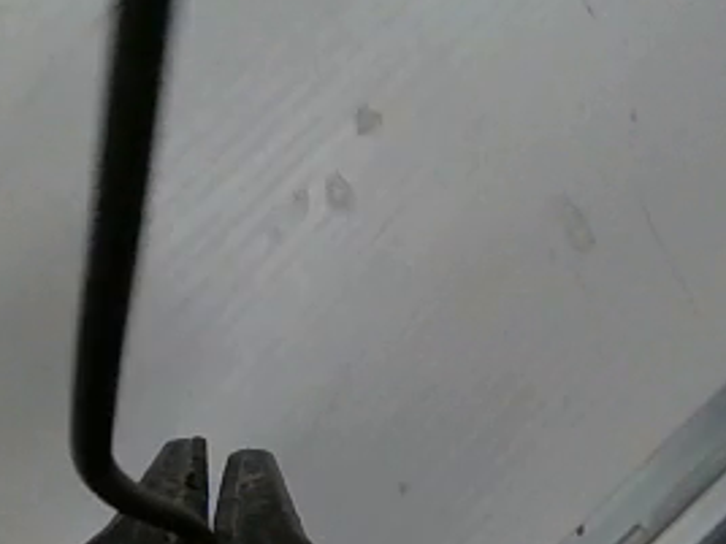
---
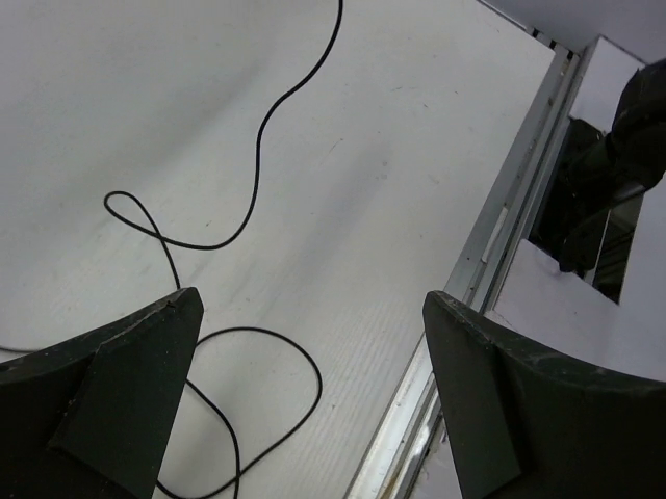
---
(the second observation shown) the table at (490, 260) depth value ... 390mm
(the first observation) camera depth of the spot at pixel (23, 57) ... 190mm
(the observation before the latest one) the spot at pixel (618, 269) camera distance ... 236mm
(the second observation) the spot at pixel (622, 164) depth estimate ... 364mm
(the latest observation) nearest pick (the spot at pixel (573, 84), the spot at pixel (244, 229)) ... the spot at pixel (244, 229)
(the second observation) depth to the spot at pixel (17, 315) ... 279mm
